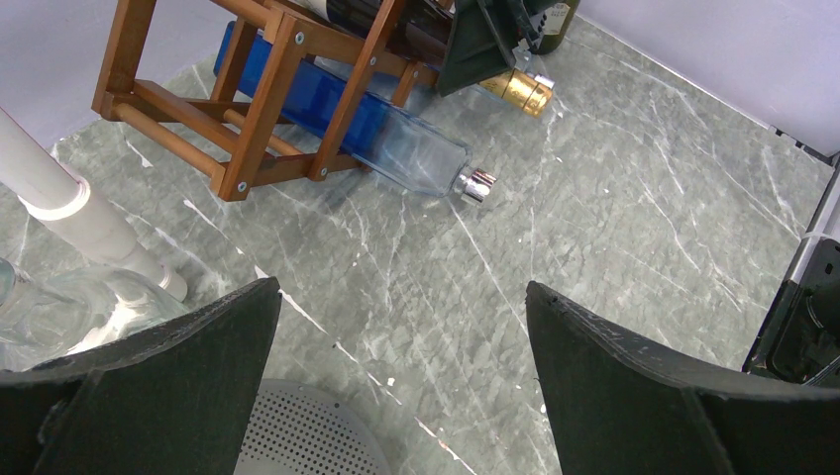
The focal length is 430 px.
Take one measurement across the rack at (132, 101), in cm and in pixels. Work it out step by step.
Real size: about 27.0 cm
Edge pixels: (93, 100), (405, 100)
Size in pixels = 405 - 93 = 312 px
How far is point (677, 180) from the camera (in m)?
0.527
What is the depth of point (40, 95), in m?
0.435
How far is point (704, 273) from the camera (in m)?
0.471
